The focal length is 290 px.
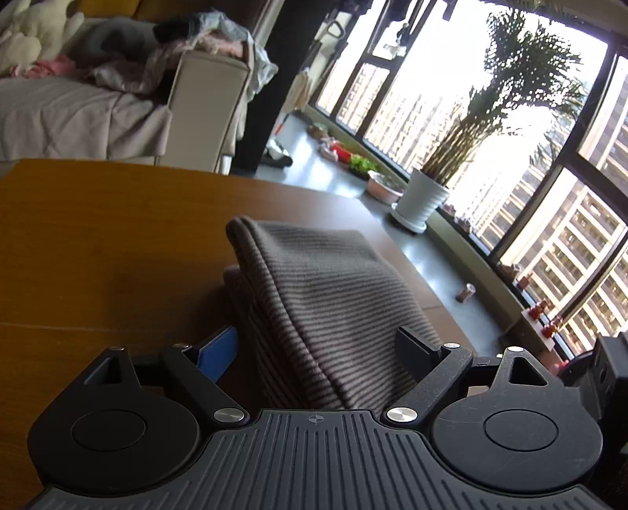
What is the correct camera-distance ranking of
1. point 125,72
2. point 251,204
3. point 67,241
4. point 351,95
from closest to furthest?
point 67,241 → point 251,204 → point 125,72 → point 351,95

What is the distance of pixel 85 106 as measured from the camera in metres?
0.62

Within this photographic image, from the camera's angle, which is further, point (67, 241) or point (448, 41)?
point (448, 41)

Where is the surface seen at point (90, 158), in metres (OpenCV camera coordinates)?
(-0.748, -0.339, 0.722)

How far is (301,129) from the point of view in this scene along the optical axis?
3286 millimetres

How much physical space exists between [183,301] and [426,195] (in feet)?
6.45

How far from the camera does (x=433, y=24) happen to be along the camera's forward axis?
2.08 meters

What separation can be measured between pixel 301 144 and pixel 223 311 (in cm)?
275.3

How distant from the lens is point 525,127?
1485 millimetres

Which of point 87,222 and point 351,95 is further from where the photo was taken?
point 351,95

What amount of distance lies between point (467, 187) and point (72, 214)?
235.9cm

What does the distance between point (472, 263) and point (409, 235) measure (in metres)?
0.52

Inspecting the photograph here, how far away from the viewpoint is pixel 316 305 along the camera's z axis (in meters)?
0.17

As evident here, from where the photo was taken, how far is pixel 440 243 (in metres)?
2.10

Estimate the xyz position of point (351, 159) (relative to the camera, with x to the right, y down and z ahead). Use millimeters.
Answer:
(352, -942, 2634)

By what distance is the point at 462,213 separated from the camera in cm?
207.6

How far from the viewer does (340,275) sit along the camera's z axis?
7.78 inches

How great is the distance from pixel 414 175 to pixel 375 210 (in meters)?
0.40

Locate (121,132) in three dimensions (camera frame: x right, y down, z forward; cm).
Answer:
(-62.6, -41.4, 73.2)

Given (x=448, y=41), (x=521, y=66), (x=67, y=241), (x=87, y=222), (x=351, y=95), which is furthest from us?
(x=351, y=95)

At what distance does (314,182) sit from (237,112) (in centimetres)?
115.4

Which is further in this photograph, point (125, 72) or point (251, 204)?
point (125, 72)

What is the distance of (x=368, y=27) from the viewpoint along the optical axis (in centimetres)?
288.0
